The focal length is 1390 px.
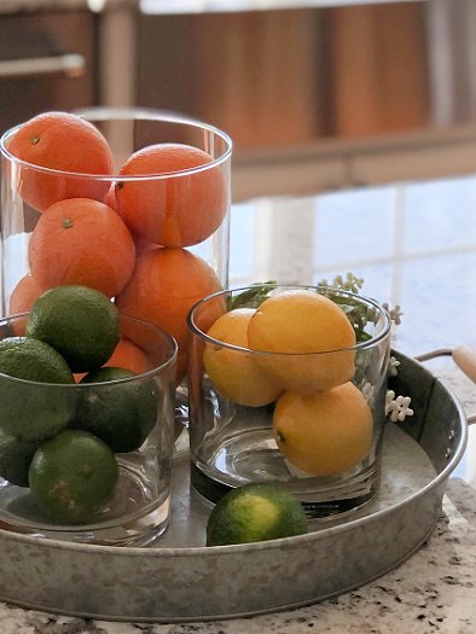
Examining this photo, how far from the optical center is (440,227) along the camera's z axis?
1264 millimetres

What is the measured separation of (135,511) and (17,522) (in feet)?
0.19

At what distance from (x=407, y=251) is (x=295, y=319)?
0.51 metres

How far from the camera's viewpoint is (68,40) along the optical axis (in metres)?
2.30

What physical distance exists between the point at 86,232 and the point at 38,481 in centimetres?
14

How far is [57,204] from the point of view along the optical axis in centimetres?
75

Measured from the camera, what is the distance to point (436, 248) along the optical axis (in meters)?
1.21

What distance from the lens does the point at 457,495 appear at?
814 mm

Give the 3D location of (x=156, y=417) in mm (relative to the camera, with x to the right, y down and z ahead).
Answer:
(-40, 49, 692)

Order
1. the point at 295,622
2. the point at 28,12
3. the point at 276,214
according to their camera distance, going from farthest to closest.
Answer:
the point at 28,12 > the point at 276,214 > the point at 295,622

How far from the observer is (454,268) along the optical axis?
46.2 inches

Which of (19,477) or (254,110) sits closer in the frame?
(19,477)

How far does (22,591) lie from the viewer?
683 millimetres

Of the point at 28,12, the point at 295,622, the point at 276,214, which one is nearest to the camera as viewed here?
the point at 295,622

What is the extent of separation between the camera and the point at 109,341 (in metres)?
0.70

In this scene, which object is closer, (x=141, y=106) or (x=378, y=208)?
(x=378, y=208)

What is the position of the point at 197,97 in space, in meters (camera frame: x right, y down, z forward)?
(-0.07, -0.39, 2.42)

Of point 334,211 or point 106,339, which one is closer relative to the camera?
point 106,339

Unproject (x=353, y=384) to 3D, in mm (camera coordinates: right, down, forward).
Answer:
(59, 34, 719)

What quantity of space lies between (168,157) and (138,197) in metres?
0.04

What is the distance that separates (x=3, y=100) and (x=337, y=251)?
1.21 metres

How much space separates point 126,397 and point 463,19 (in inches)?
79.7

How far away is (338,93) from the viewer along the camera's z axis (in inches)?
98.9
